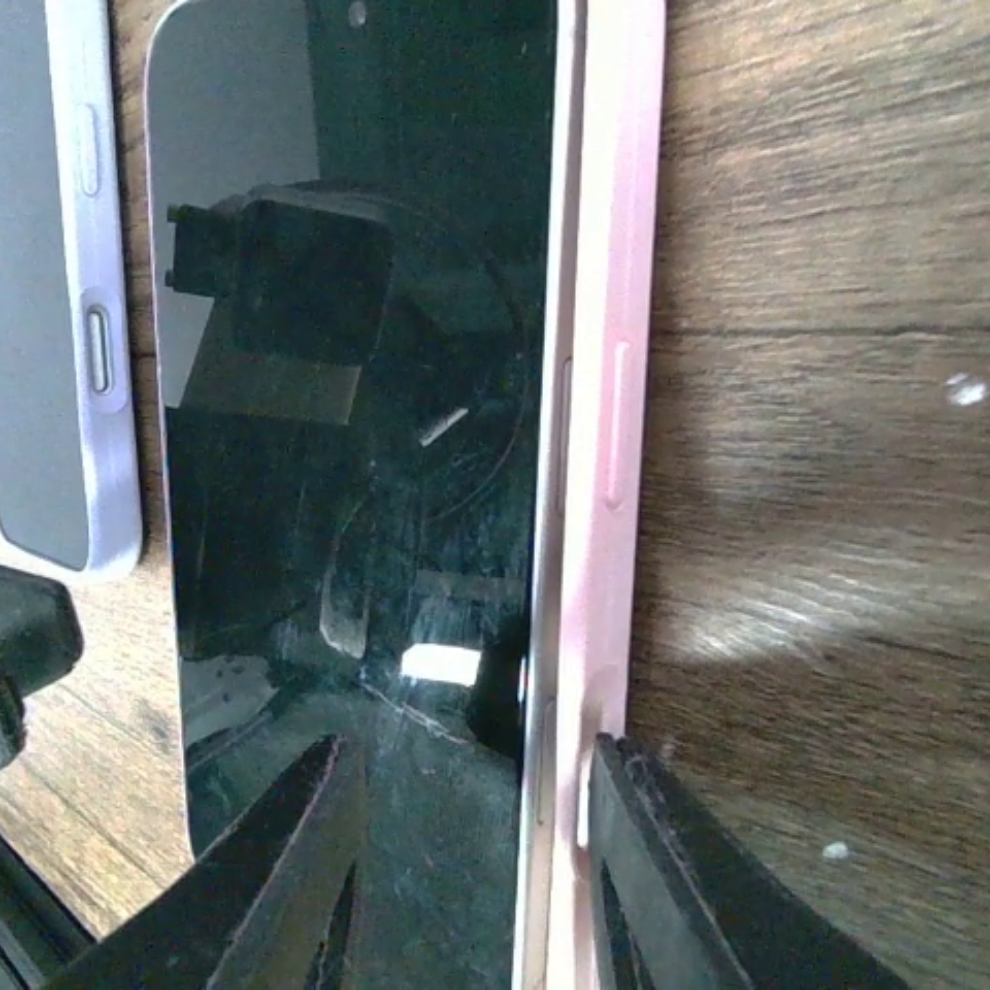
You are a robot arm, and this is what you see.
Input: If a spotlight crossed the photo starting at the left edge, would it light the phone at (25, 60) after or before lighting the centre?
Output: before
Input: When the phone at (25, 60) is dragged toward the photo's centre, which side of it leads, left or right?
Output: right
